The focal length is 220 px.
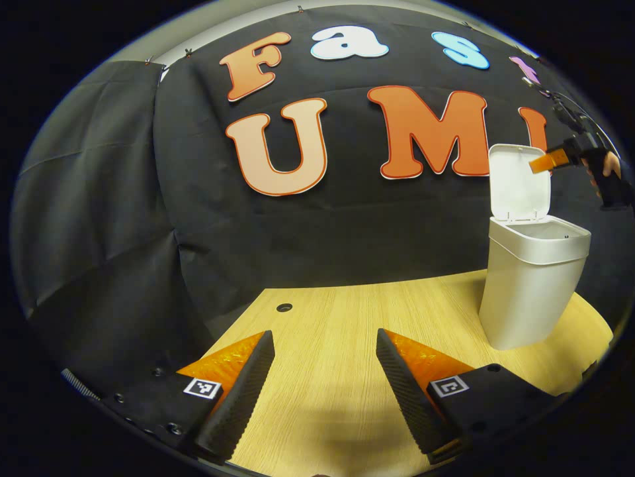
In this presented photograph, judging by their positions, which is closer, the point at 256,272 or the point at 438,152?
the point at 438,152

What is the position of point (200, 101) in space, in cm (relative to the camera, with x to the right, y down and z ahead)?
(-46.0, -60.1, 55.7)

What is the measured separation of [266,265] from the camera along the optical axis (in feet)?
2.43

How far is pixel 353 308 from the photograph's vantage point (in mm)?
563

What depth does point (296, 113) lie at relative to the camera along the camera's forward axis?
526 millimetres

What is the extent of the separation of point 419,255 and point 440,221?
13.4cm

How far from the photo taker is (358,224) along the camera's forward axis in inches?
23.89

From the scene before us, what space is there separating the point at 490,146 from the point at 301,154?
58.1cm

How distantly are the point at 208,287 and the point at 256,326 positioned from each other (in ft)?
0.99

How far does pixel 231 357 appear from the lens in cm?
10.2

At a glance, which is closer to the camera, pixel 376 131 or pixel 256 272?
pixel 376 131

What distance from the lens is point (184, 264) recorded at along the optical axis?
654 mm

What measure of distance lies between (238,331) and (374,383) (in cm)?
39.6

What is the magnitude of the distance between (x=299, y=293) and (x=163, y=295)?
487 millimetres

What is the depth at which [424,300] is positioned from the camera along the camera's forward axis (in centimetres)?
52.3

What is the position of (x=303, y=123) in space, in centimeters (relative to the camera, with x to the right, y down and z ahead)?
(-4.4, -37.7, 53.1)

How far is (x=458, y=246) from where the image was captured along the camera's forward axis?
1.810ft

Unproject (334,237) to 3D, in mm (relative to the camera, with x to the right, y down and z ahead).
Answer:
(51, -3, 640)

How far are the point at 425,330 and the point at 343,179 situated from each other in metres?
0.49

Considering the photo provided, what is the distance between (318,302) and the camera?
0.63 m

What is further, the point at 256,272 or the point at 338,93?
the point at 256,272
